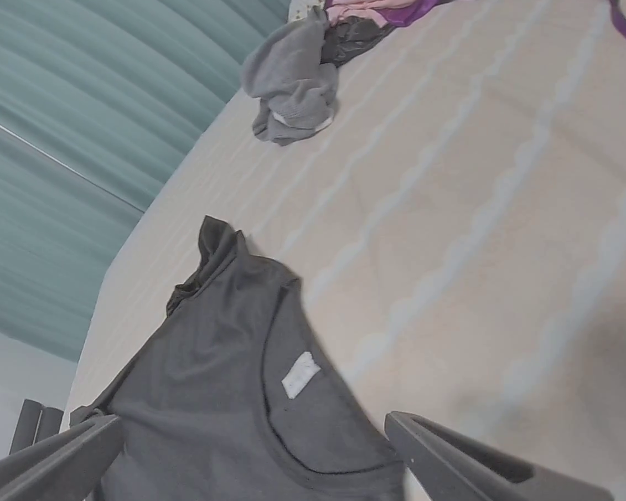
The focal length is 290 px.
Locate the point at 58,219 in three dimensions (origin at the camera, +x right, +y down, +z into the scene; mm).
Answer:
(-1511, -229, 1305)

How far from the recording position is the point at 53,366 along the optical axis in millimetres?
1652

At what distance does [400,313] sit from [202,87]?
5.206ft

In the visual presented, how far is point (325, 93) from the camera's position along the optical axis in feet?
1.283

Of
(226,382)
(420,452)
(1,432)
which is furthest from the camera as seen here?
(1,432)

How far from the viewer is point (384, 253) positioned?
216 millimetres

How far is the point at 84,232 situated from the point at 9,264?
66.5cm

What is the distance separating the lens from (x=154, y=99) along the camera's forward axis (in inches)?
49.56

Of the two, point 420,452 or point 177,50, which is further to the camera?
point 177,50

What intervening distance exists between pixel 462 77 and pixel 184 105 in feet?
4.873

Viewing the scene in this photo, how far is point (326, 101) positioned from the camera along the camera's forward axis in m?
0.393

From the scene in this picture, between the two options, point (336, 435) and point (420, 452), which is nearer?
point (420, 452)

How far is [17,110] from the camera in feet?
3.026

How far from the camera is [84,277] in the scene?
155.5cm

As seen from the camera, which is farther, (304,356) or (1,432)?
(1,432)

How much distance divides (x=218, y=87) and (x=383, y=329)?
158.8 cm

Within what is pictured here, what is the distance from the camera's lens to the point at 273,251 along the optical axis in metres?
0.310

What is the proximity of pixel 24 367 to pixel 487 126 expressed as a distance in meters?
2.859

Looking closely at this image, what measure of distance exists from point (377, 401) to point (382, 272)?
3.48 inches

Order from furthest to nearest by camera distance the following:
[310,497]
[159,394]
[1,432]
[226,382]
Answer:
1. [1,432]
2. [159,394]
3. [226,382]
4. [310,497]

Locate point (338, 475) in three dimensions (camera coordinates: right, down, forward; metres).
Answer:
(0.021, 0.128, 0.139)

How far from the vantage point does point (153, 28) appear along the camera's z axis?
1.078 m

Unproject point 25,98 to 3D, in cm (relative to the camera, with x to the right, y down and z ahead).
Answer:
(-141.5, -85.9, 91.8)
